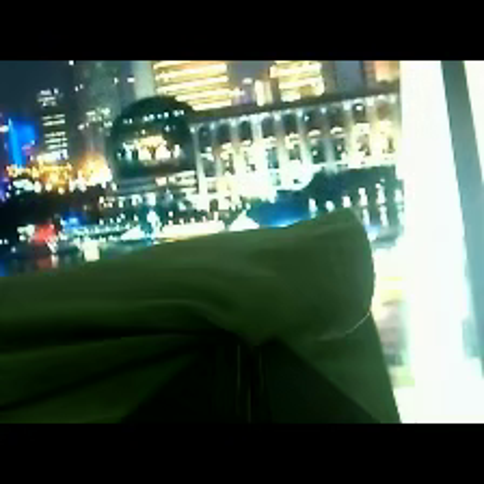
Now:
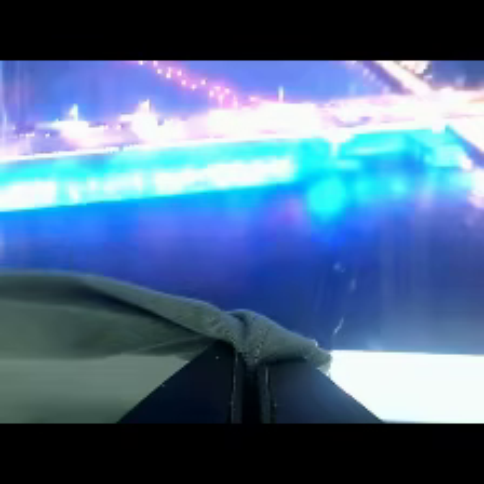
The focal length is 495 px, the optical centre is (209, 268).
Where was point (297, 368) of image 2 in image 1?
on the gripper
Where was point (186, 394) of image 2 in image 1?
on the gripper
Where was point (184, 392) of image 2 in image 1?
on the gripper
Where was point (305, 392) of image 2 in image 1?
on the gripper
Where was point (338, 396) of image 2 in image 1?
on the gripper
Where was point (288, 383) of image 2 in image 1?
on the gripper
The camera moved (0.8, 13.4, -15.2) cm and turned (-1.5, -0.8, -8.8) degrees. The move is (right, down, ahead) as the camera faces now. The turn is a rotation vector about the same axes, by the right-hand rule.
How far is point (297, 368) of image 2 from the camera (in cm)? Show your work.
Same point in image 1: it moves with the camera, so can't triangulate
Depth: about 12.9 cm
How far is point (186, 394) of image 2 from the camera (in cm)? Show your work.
Same point in image 1: it moves with the camera, so can't triangulate
Depth: about 11.3 cm
